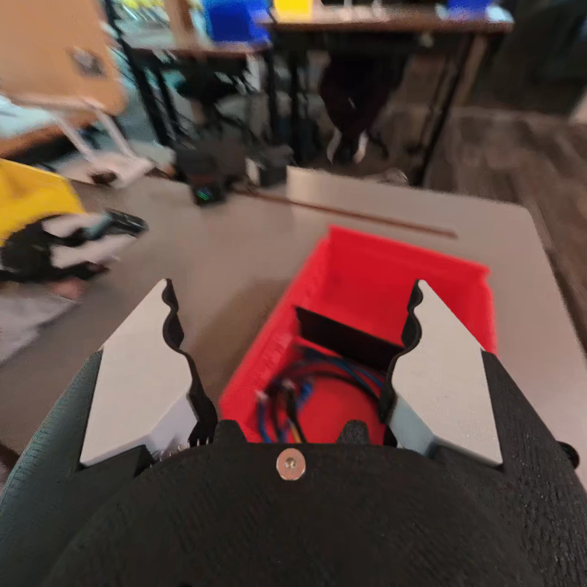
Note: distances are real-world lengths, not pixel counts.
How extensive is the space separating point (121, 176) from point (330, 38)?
1.371 meters

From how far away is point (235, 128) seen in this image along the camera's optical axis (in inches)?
102.33

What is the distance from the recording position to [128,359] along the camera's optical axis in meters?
0.079

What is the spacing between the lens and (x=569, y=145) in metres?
2.326

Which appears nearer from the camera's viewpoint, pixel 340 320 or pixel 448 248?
pixel 340 320

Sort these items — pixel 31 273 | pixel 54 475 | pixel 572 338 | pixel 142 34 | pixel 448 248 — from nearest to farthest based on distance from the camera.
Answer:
pixel 54 475
pixel 31 273
pixel 572 338
pixel 448 248
pixel 142 34

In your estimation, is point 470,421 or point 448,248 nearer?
point 470,421

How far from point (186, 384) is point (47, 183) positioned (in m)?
0.694

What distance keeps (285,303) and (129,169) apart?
72.7 centimetres

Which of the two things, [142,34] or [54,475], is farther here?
[142,34]

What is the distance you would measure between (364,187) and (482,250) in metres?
0.309

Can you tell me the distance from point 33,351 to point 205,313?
246 millimetres

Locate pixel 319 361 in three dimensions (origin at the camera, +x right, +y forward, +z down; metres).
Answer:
(0.035, 0.329, 0.090)

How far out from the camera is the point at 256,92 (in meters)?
3.322

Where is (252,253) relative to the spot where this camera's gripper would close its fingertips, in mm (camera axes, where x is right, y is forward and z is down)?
(-81, 333, -66)

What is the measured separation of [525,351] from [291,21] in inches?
68.74

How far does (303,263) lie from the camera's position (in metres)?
0.465

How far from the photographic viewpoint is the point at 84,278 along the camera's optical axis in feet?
1.189

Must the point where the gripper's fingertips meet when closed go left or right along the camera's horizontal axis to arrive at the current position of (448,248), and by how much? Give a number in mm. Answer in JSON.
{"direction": "right", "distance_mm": 305}

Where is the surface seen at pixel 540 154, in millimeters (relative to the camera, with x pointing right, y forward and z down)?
(2215, 2212, -1248)

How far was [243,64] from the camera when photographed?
154.7 centimetres

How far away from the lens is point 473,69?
2.759 meters

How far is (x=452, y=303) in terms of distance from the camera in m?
0.359

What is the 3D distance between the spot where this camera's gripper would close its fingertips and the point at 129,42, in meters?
2.471

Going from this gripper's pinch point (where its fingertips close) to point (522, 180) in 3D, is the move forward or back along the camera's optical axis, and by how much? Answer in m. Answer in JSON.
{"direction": "forward", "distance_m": 1.776}

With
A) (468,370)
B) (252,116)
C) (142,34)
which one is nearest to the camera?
(468,370)

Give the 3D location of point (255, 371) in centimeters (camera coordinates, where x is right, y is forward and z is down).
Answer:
(-3.8, 24.9, 7.8)
